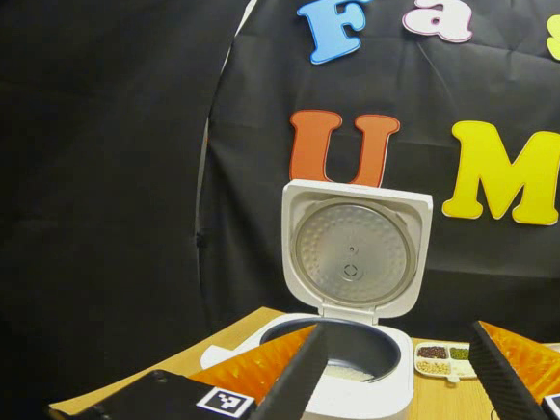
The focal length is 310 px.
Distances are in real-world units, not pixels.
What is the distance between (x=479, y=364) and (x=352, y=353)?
35.4 cm

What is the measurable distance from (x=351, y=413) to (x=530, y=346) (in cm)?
18.7

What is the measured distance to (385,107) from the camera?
74.6 cm

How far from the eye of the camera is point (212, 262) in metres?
0.945

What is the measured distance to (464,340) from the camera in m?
0.656

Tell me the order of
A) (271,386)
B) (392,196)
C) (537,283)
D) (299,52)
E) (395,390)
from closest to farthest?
(271,386) < (395,390) < (392,196) < (537,283) < (299,52)

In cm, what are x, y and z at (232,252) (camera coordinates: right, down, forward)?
(-14.9, 14.2, 92.2)

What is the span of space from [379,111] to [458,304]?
62.9 centimetres

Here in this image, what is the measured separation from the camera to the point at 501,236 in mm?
619

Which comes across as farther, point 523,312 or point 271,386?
point 523,312

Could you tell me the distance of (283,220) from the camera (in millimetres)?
475

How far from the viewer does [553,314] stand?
54.9cm

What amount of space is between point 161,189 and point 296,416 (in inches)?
31.83

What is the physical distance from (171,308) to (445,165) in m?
0.912

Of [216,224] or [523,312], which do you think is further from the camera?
[216,224]

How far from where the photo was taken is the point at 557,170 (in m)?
0.537

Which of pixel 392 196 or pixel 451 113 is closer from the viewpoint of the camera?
pixel 392 196

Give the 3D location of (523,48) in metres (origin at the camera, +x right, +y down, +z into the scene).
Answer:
(0.617, -0.532, 0.542)

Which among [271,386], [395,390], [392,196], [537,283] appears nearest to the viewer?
[271,386]

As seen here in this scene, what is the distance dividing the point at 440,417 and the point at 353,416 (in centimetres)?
27.1

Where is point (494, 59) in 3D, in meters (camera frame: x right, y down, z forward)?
(0.533, -0.480, 0.587)

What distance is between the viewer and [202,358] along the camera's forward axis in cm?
28.6

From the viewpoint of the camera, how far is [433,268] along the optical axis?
2.273 ft
